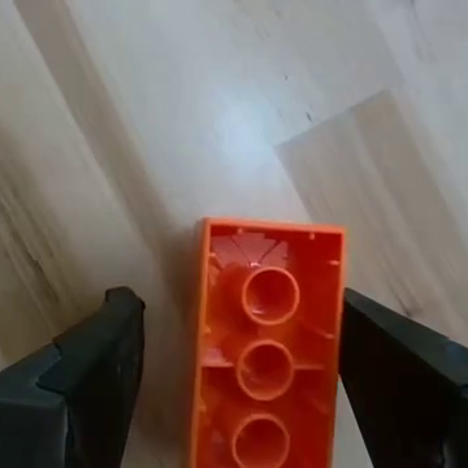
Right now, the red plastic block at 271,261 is 2.1 centimeters from the gripper tips.
